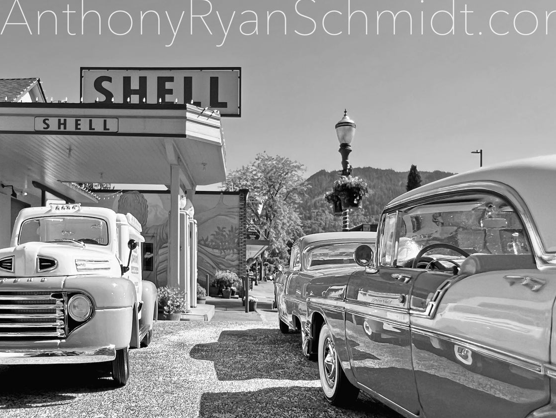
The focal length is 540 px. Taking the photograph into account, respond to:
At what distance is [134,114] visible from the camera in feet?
33.5

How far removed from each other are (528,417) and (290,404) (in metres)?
2.74

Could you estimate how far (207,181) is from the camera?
16417mm

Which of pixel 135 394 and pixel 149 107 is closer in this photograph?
pixel 135 394

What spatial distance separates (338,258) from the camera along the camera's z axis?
7.11m

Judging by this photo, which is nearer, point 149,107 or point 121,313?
point 121,313

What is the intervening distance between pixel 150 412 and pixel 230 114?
15.5 m

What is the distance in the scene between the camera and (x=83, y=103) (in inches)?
396

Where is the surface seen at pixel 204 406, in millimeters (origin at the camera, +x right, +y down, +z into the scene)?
(-578, 1560, 4209)

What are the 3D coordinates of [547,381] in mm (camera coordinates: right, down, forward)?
(883, 564, 1718)

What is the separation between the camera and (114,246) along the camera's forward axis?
6067mm

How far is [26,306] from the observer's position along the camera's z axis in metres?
4.53

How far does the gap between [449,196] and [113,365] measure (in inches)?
138

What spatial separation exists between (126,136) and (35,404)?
682 cm

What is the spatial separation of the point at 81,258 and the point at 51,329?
97 cm

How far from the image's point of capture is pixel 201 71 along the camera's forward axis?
19041 millimetres

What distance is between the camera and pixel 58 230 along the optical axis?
6192mm

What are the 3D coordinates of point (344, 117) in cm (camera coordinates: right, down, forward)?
(117, -160, 952)

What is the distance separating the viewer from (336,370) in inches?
161

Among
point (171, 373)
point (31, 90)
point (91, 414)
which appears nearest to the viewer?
point (91, 414)

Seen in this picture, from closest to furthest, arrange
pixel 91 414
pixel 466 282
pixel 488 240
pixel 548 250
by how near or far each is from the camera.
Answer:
1. pixel 548 250
2. pixel 466 282
3. pixel 488 240
4. pixel 91 414

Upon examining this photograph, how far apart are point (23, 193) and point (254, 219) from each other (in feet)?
120

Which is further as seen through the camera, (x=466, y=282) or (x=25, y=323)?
(x=25, y=323)
